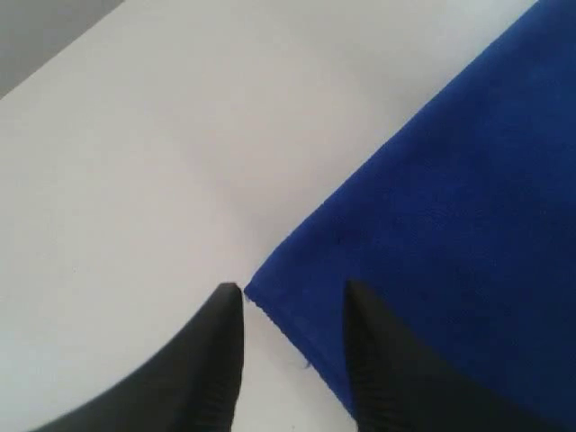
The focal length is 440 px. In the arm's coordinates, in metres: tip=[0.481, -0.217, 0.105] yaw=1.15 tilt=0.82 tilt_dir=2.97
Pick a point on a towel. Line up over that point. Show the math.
Towel: pixel (450, 216)
Where the gripper would land: (337, 346)
Gap right in the image ≈ 0.053 m
Gap up in the image ≈ 0.052 m
Image right, in the arm's axes = (cos(yaw), sin(yaw)) = (cos(1.15), sin(1.15)) = (0.408, 0.913)
Image up, in the arm's axes = (-sin(yaw), cos(yaw)) = (-0.913, 0.408)
Move = gap right × image right + gap up × image up = 0.053 × (0.408, 0.913) + 0.052 × (-0.913, 0.408) = (-0.026, 0.070) m
Target = tip + move = (0.481, -0.217) + (-0.026, 0.070) = (0.455, -0.147) m
Length of the move = √((-0.026)² + 0.070²) = 0.075 m
Lined up already (within 0.02 m)? 0.075 ≥ 0.02, so no
